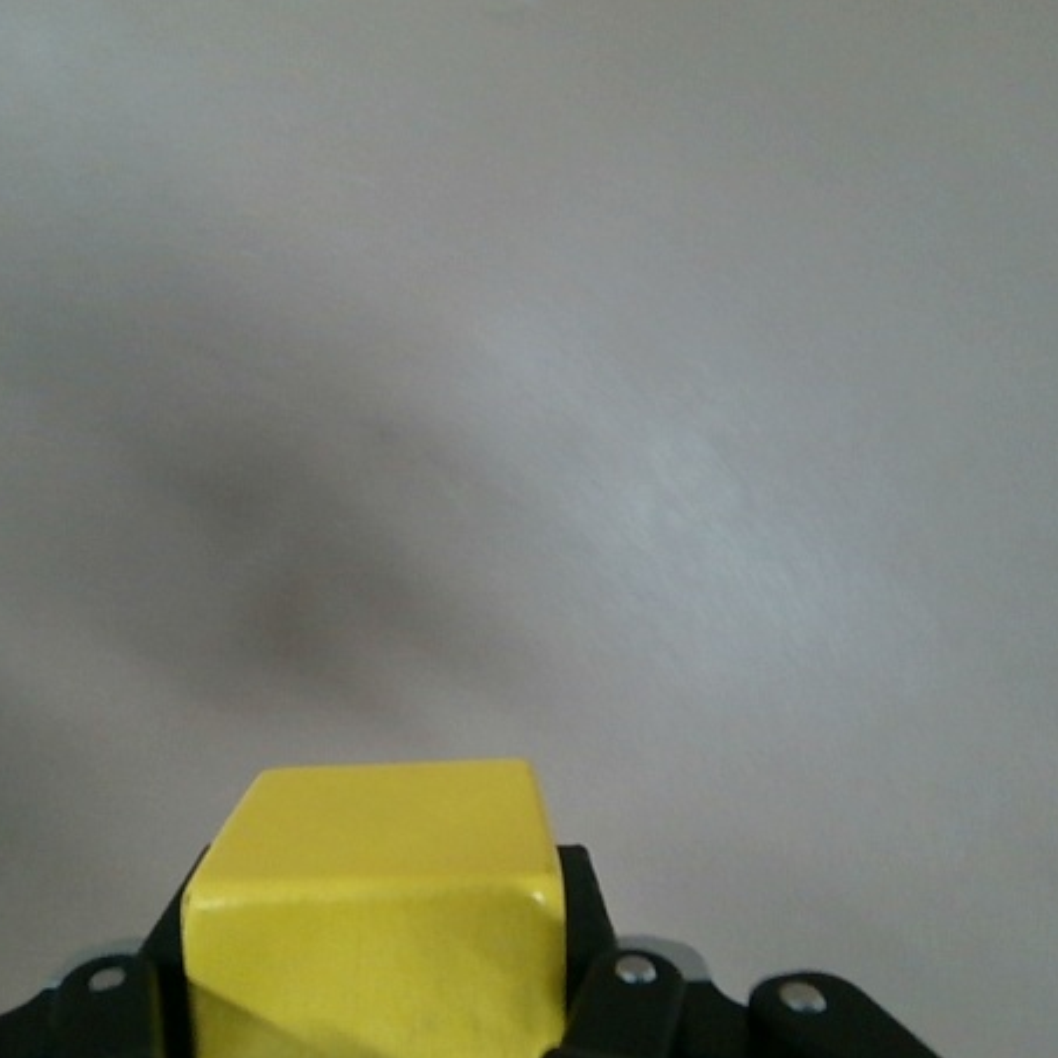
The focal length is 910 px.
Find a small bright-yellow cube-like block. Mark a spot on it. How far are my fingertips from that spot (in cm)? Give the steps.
Where the fingertips would meet: at (395, 888), depth ~ 16.4 cm
Small bright-yellow cube-like block: at (373, 944), depth ~ 12.0 cm
Ahead = object depth - fingertip depth = 12.0 - 16.4 = -4.4 cm
Right of the fingertips ~ 0.0 cm
Down from the fingertips ~ -0.8 cm
Distance = sqrt(ahead**2 + right**2 + down**2) = sqrt((-4.4)**2 + 0.0**2 + (-0.8)**2) = 4.5 cm
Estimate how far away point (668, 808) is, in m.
0.303
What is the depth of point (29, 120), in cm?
28.3
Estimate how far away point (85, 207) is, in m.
0.286
